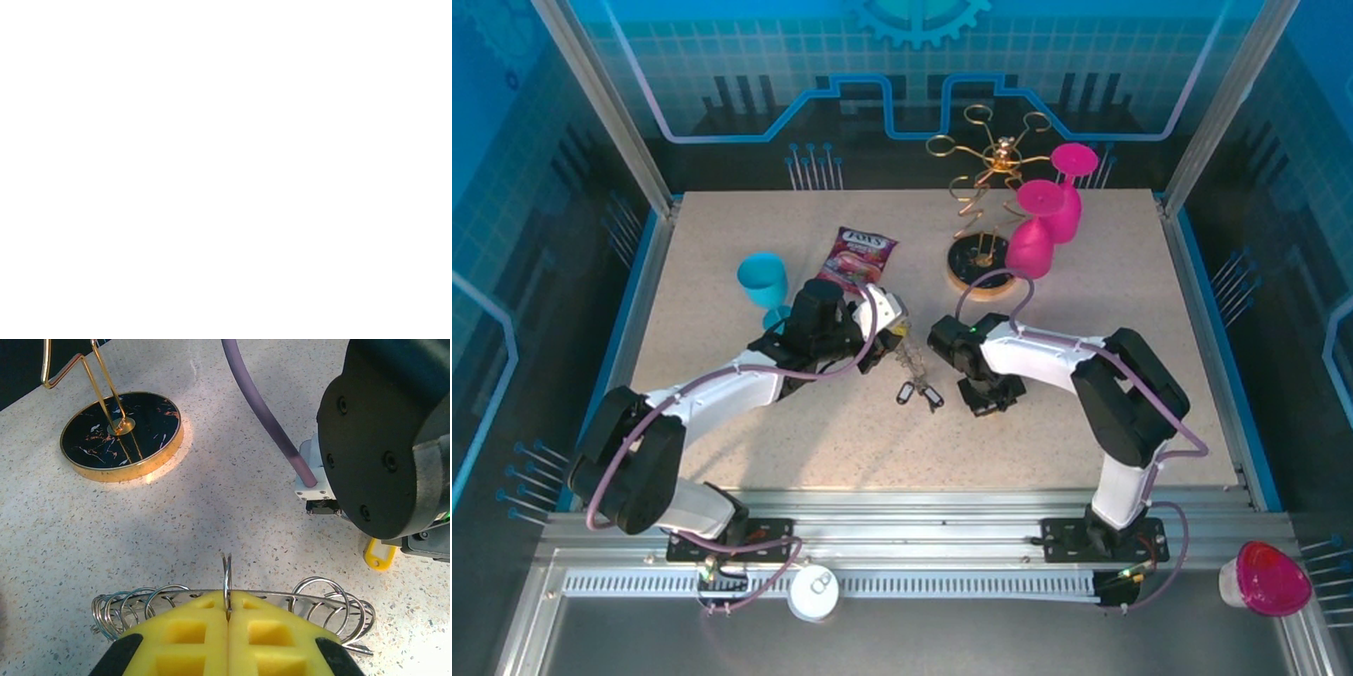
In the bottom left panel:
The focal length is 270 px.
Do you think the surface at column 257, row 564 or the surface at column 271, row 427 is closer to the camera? the surface at column 271, row 427
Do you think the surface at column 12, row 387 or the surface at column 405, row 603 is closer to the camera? the surface at column 405, row 603
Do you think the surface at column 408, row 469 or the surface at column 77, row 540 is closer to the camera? the surface at column 408, row 469
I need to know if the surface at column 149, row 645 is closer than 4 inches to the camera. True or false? true
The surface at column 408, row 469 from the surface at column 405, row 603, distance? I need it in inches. 8.2 inches
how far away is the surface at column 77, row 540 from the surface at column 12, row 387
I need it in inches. 12.7 inches
